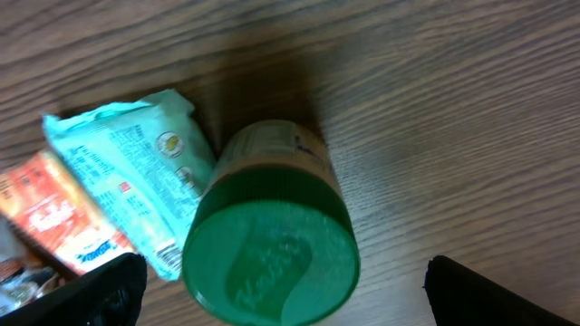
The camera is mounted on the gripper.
Where's the orange packet at (43, 215) relative to the claw, left or right? Reply in plain English.

The orange packet at (43, 215)? left.

Looking at this photo, what's the depth of the green-lidded jar at (270, 261)? [m] Round it. Reply in plain English.

The green-lidded jar at (270, 261) sits about 0.11 meters away.

can u tell if the teal packet at (125, 170) is left or right of gripper
Reply in plain English.

Left, as far as I can tell.

Would a 0.1 meters advance of the TCP along its approach vector fall short of the teal packet at (125, 170)? Reply YES or NO.

NO

